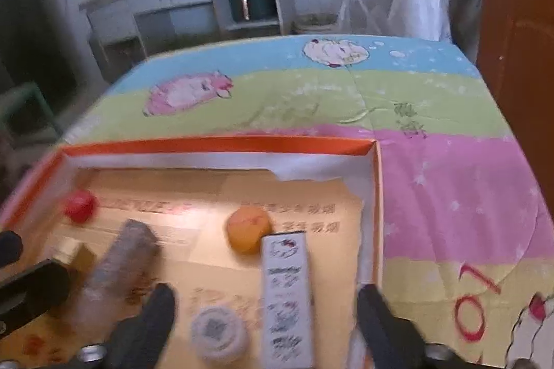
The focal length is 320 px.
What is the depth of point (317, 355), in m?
0.140
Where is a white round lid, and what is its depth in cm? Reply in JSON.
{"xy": [219, 334], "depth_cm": 14.4}
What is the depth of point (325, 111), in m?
0.287
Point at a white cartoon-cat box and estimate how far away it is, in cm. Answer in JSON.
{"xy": [287, 303], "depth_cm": 15.1}
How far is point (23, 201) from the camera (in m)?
0.234
